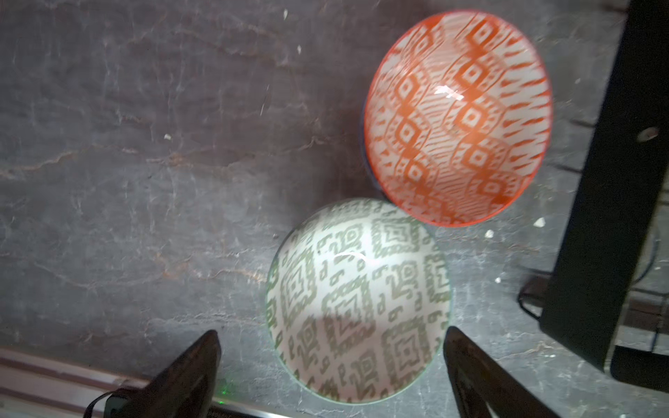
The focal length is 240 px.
What sign is the red-orange patterned bowl at (457, 119)'s horizontal offset from centre if rightward counts as positive, positive or negative?
=> Positive
To put the red-orange patterned bowl at (457, 119) dead centre, is aiming the camera a bit more to the left the correct fix?
=> No
